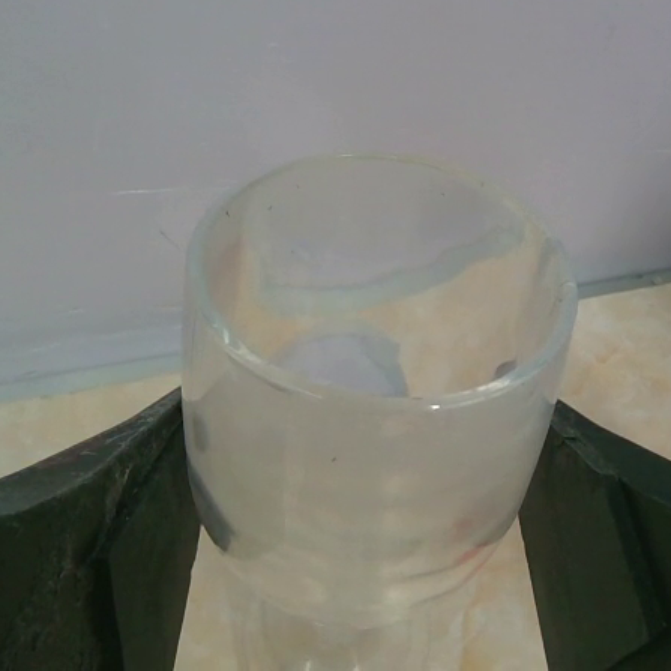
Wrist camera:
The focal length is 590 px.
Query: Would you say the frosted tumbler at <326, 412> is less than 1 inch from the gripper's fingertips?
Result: no
